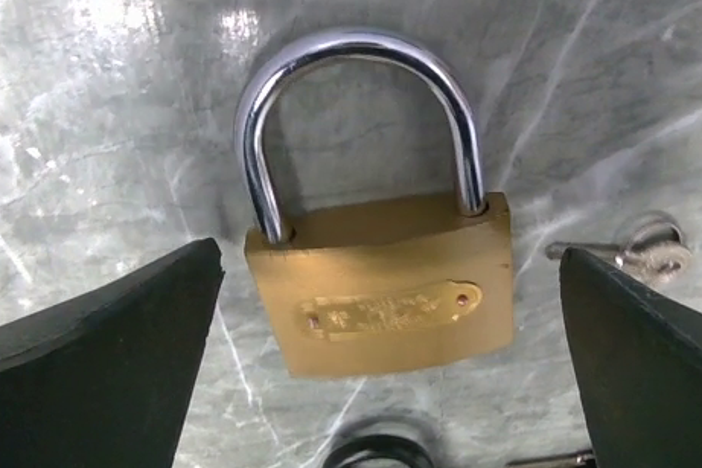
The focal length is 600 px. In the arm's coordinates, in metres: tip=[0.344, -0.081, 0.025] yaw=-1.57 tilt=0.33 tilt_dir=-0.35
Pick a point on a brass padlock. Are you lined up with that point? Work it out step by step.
Brass padlock: pixel (381, 282)
Going straight down, the gripper lands at: (390, 257)
Error right in the image ≈ -0.003 m
Error up in the image ≈ -0.005 m
Image right, in the arm's axes = (cos(yaw), sin(yaw)) = (cos(-1.57), sin(-1.57)) = (0.001, -1.000)
Image up, in the arm's axes = (-sin(yaw), cos(yaw)) = (1.000, 0.001)
Move = error right · image right + error up · image up = -0.003 · (0.001, -1.000) + (-0.005) · (1.000, 0.001) = (-0.005, 0.003) m
Target = tip + move = (0.344, -0.081) + (-0.005, 0.003) = (0.339, -0.078) m
Length of the move = √((-0.005)² + 0.003²) = 0.006 m
Lined up (within 0.02 m)? 0.006 < 0.02, so yes
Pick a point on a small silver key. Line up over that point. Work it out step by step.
Small silver key: pixel (644, 252)
Going straight down, the gripper lands at: (390, 257)
Error right in the image ≈ 0.076 m
Error up in the image ≈ -0.016 m
Image right, in the arm's axes = (cos(yaw), sin(yaw)) = (cos(-1.57), sin(-1.57)) = (0.001, -1.000)
Image up, in the arm's axes = (-sin(yaw), cos(yaw)) = (1.000, 0.001)
Move = error right · image right + error up · image up = 0.076 · (0.001, -1.000) + (-0.016) · (1.000, 0.001) = (-0.016, -0.076) m
Target = tip + move = (0.344, -0.081) + (-0.016, -0.076) = (0.328, -0.157) m
Length of the move = √((-0.016)² + (-0.076)²) = 0.078 m
Lined up to begin with (within 0.02 m)? 0.078 ≥ 0.02, so no
